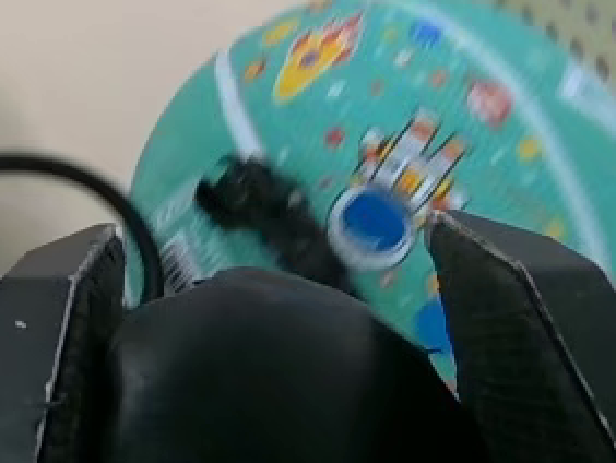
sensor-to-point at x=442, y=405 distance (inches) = 3.4
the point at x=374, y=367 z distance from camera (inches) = 3.2
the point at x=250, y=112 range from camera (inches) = 9.3
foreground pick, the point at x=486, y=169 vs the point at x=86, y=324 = point at x=86, y=324
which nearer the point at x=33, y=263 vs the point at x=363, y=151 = point at x=33, y=263
